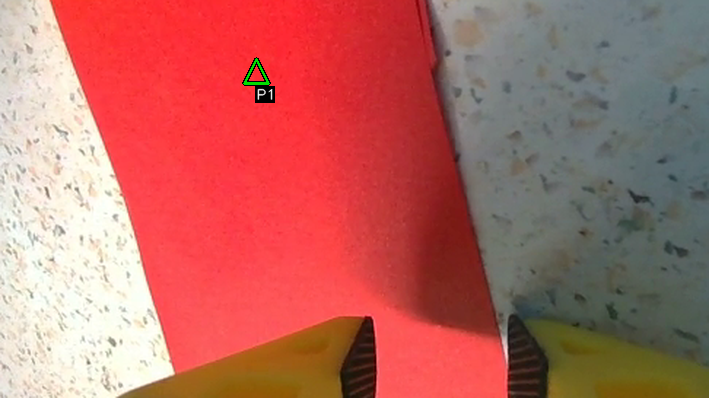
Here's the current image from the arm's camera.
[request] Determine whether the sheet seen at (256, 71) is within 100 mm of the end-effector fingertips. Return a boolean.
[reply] true
